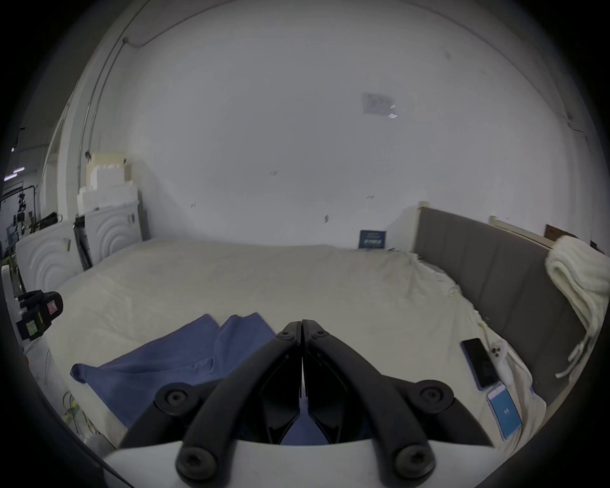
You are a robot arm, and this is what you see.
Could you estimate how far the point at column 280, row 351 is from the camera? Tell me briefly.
Roughly 7.2 cm from the viewpoint.

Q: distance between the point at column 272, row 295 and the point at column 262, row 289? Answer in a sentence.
I'd say 5.7 cm.

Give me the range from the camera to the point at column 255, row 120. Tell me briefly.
Somewhere near 96.8 cm.

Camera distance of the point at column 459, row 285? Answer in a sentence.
That's 53.4 cm.

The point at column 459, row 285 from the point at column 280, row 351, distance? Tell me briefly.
About 78.3 cm apart.

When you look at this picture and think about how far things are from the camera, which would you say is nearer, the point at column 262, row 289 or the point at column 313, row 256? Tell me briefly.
the point at column 262, row 289

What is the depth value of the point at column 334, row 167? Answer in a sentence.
It's roughly 102.7 cm from the lens.

